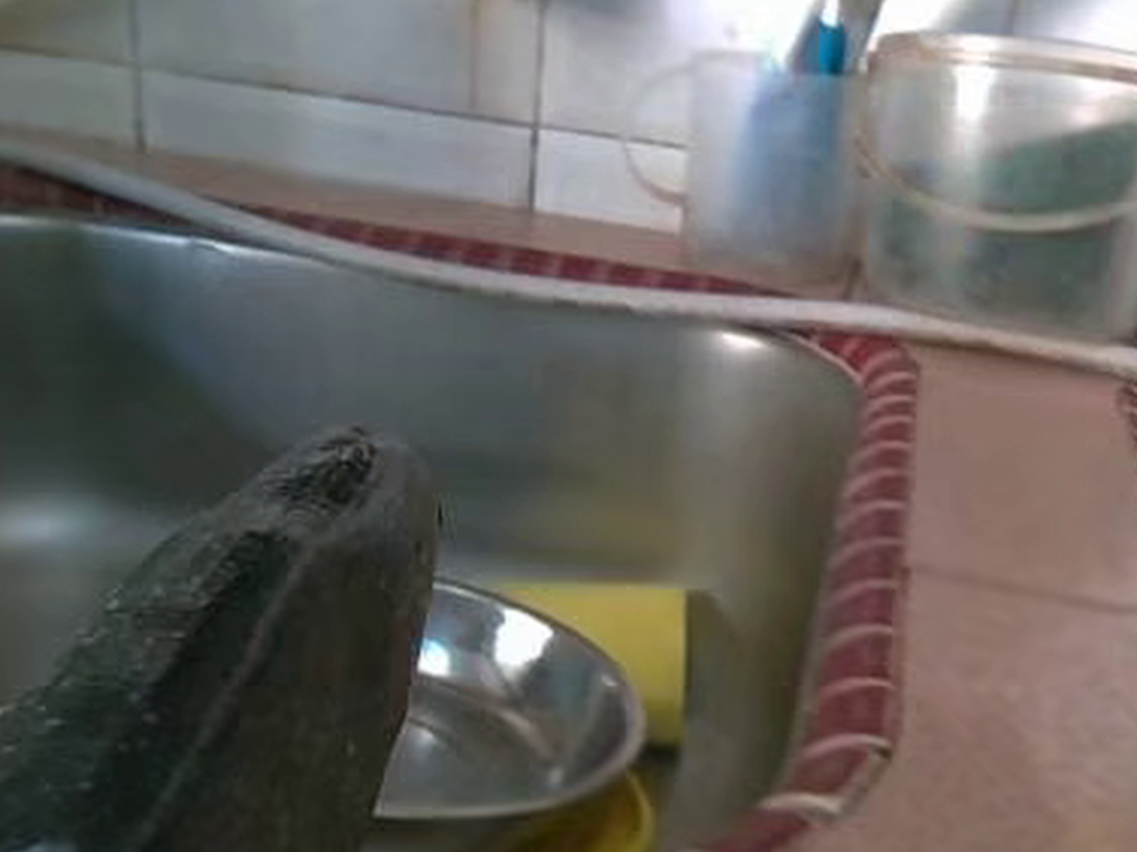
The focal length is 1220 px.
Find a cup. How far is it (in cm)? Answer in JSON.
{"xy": [766, 203], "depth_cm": 45.9}
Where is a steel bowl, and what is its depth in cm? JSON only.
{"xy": [524, 717], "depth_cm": 36.2}
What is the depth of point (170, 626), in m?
0.066
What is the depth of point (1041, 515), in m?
0.305
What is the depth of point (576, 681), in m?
0.365
